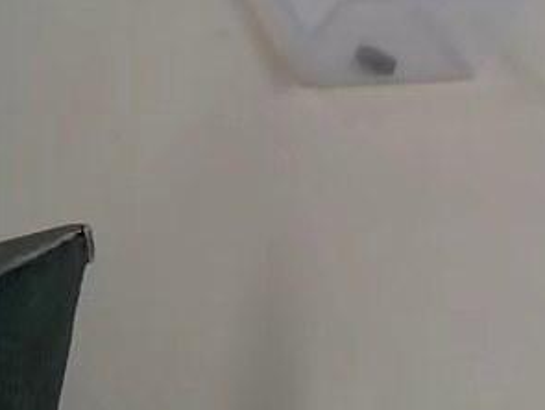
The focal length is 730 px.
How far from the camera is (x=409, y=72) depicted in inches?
12.86

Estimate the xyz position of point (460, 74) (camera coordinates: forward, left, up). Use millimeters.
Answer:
(337, -89, 61)

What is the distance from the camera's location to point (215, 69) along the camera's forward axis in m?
0.311

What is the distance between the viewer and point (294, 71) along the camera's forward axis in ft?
1.049

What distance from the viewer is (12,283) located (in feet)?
0.251

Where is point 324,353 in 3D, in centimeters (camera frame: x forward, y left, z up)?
(21.4, -1.6, -4.4)

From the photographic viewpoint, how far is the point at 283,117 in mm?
299

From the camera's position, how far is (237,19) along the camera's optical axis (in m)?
0.335

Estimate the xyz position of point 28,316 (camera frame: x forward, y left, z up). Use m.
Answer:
(0.080, 0.026, -0.012)

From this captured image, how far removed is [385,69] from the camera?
0.322 meters

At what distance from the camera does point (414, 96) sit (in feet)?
1.070

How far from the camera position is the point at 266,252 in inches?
9.53
